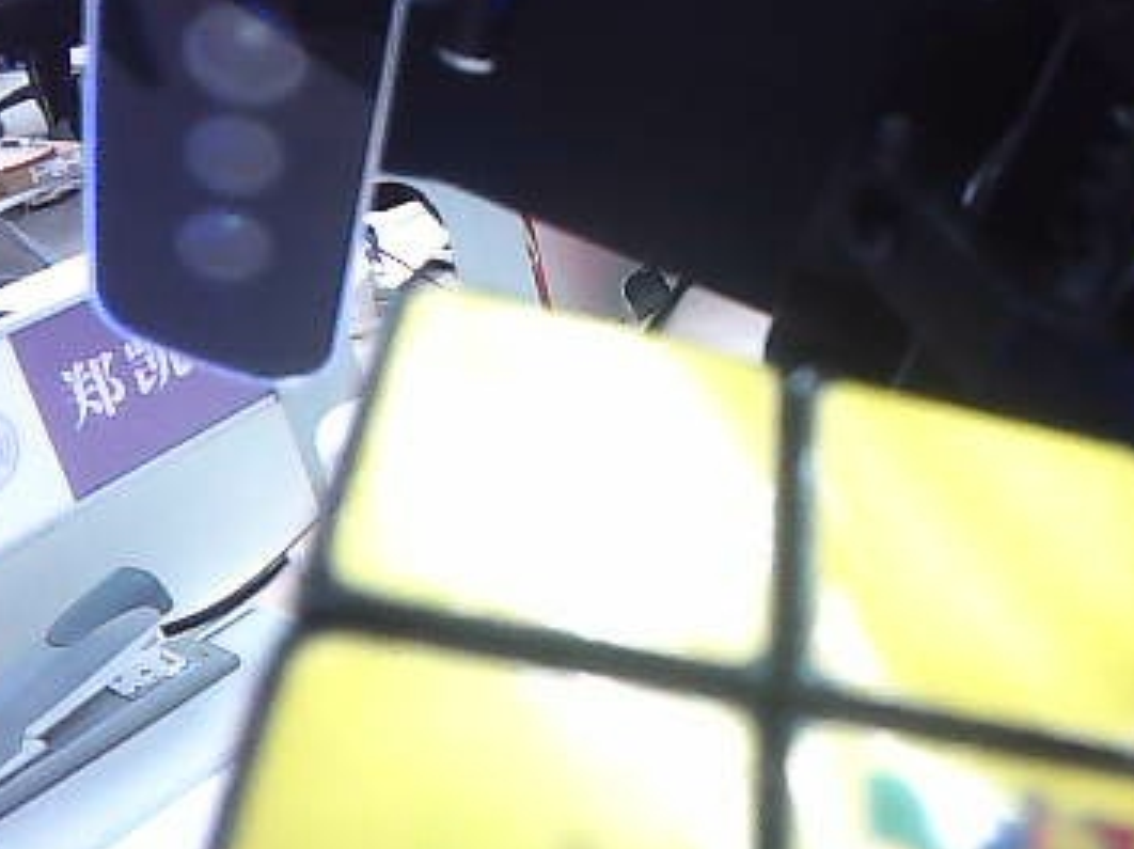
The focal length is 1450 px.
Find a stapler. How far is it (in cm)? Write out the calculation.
Pixel: (104, 674)
Endpoints: (21, 658), (87, 760)
Apparent size = √((87 - 21)² + (760 - 658)²) = 121 px
Actual size ≈ 4.9 cm
Depth = focal length × actual size / apparent size = 1450 × 4.9 / 121 = 58.7 cm
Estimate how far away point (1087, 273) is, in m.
0.133
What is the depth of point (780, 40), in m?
0.136
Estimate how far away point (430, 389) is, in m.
0.060
